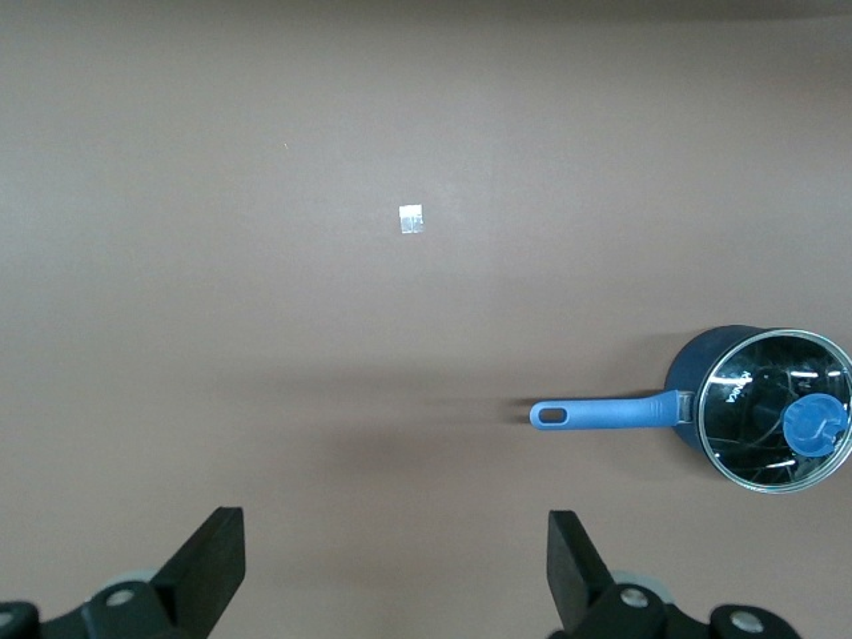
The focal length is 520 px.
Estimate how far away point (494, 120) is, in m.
0.569
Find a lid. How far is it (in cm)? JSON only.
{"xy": [774, 402], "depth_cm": 51.2}
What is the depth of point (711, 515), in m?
0.621
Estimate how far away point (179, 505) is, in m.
0.605
